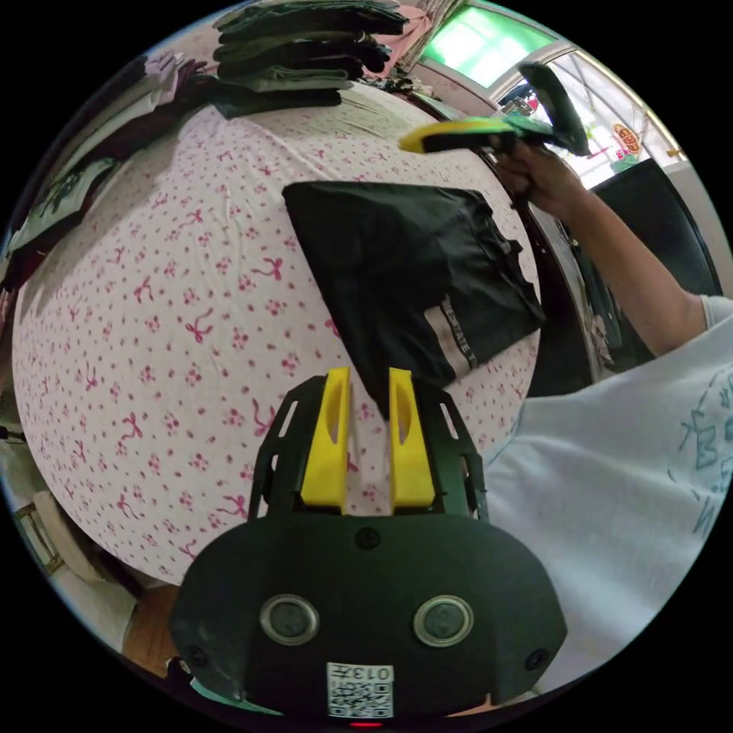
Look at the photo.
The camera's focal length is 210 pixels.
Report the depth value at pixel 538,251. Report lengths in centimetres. 44.9 centimetres
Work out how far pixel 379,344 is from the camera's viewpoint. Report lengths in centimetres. 20.7 centimetres
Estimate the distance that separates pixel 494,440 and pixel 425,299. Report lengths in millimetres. 216 millimetres
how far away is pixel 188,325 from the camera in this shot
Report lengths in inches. 6.1 inches
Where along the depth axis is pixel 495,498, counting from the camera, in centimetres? 21.5 centimetres
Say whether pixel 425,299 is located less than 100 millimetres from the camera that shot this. nope
